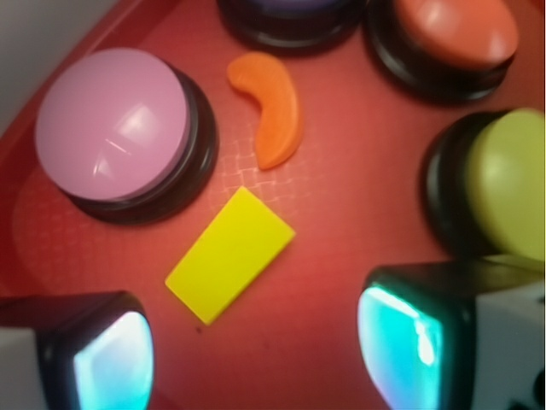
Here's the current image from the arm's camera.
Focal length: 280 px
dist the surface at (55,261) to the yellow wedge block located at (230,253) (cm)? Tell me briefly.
Straight line: 9.8 centimetres.
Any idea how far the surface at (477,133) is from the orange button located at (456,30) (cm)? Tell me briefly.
That's roughly 5.0 centimetres.
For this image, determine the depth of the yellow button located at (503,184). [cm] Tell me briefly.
It's 11.0 centimetres away.
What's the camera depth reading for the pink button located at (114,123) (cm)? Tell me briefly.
Around 11.7 centimetres.
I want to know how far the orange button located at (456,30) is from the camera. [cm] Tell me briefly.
Looks like 12.1 centimetres.
